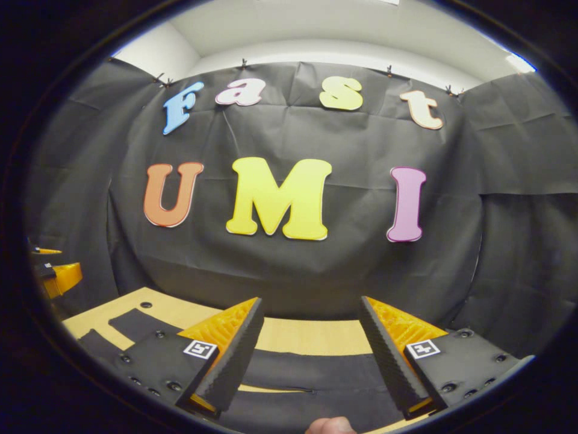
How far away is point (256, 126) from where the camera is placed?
25.34 inches

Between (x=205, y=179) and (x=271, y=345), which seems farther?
(x=205, y=179)

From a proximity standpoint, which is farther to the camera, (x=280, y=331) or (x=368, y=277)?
(x=368, y=277)

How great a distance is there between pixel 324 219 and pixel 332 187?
12.2 cm

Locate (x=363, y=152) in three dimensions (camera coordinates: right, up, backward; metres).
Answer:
(0.263, 0.268, -0.629)

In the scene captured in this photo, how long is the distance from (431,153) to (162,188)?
1.11 m

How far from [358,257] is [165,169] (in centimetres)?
84.2

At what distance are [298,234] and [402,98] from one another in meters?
0.85

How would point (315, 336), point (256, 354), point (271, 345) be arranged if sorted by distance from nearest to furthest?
1. point (256, 354)
2. point (271, 345)
3. point (315, 336)

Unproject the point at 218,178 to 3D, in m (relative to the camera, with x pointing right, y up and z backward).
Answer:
(-0.253, 0.157, -0.648)

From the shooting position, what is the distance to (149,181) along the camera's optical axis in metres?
0.66

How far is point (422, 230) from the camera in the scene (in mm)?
606

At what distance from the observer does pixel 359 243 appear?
602 millimetres

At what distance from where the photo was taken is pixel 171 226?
2.138 ft

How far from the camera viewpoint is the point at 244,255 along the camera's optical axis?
622mm

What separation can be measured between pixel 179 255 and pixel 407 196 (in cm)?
89.1

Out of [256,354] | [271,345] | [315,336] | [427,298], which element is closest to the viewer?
[256,354]

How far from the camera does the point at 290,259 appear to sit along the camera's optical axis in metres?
0.61

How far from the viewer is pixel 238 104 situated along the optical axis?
655mm

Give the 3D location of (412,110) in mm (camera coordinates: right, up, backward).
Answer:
(535, 561, -614)

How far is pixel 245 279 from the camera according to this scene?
2.033 feet

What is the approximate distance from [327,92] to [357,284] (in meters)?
0.89
